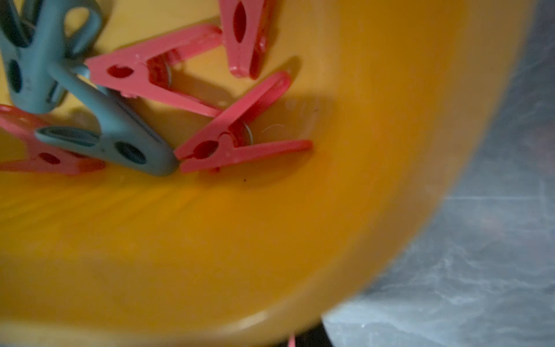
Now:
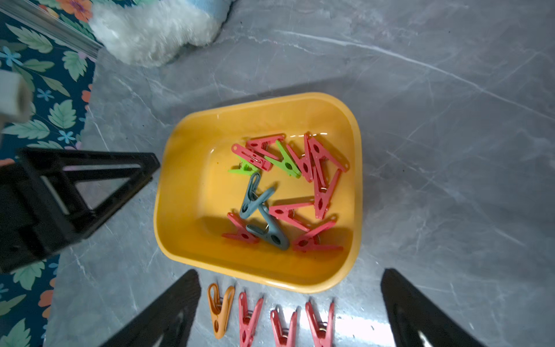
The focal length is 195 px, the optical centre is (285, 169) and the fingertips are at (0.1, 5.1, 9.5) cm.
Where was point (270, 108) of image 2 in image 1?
out of view
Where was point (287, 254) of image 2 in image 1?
[174, 184]
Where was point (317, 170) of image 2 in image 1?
out of view
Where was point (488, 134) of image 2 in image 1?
out of view
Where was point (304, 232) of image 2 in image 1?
[206, 119]
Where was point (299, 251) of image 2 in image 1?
[202, 171]
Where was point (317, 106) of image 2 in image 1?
out of view
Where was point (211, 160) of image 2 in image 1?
out of view
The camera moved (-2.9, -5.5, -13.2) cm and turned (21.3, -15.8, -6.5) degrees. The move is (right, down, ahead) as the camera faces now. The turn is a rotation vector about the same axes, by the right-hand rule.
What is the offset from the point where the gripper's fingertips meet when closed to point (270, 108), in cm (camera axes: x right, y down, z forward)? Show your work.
In image 1: out of view, so can't triangulate
Estimated depth ~ 20.7 cm
Right of the camera ~ -1.6 cm
Down from the camera ~ -6.0 cm
From the fingertips = (right, down, depth) - fingertips = (-1.6, -6.0, 20.7) - (0.1, 5.1, 9.5) = (-1.7, -11.1, 11.2) cm
Between the fingers? no
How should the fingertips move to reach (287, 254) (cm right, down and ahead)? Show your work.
In image 1: (174, 184)
Lens distortion: small
Without the rotation = (174, 184) rotated by (-21.3, 15.8, 6.5) degrees = (226, 247)
Shift in x = 226 - 287 = -61 px
Pixels from centre = 226 - 285 = -59 px
Depth = (focal length * move right - pixels from centre * move ahead) / shift = (195 * (-2.9) - (-59) * (-13.2)) / (-61) = (-565.5 - 778.8) / (-61) = -1344.3 / (-61) = 22.0 cm
Right of the camera ~ 0.2 cm
Down from the camera ~ 9.0 cm
From the fingertips = (right, down, depth) - fingertips = (0.2, 9.0, 22.0) - (0.1, 5.1, 9.5) = (0.1, 3.9, 12.5) cm
Between the fingers? no
